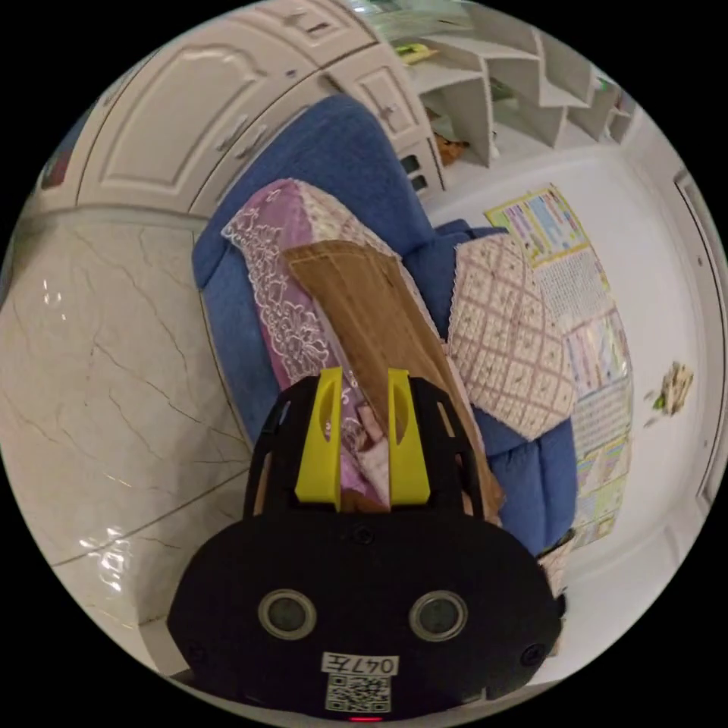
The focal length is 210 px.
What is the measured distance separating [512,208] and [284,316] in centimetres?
248.0

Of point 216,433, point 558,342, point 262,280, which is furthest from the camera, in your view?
point 558,342

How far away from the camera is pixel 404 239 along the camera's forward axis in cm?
116.0

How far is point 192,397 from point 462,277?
166.5cm

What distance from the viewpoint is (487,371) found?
1270 millimetres

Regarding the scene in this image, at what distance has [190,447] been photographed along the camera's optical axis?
71.6cm

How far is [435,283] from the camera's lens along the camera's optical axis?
130.3 cm

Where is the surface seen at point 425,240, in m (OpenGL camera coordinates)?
(0.389, 0.887, -1.261)

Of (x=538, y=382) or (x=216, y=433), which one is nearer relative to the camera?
(x=216, y=433)

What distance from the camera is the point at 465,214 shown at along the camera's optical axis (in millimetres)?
1700

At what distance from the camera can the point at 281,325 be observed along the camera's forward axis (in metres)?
0.50

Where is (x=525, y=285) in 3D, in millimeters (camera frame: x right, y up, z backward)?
(1110, 612, -1201)

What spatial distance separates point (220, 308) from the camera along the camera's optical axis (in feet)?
2.38

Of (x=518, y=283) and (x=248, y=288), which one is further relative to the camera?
(x=518, y=283)

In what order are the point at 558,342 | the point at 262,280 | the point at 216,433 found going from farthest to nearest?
the point at 558,342
the point at 216,433
the point at 262,280

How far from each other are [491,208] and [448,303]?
145.6cm

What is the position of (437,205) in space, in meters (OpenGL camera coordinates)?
(0.706, 1.698, -1.736)

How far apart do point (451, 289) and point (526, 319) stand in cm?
57.7

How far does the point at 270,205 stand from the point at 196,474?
1.08 m

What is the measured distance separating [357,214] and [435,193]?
1.40 metres

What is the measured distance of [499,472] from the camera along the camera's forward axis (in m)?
1.34

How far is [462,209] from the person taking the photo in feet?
5.57
